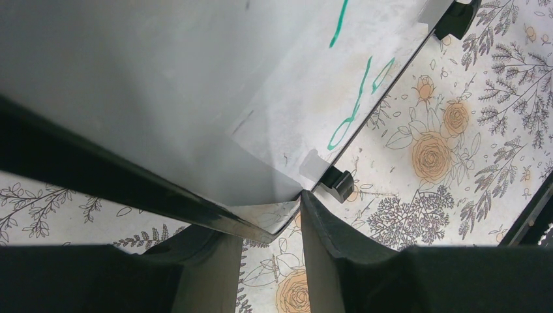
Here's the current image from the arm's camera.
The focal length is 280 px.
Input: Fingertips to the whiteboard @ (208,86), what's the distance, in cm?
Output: roughly 10.9 centimeters
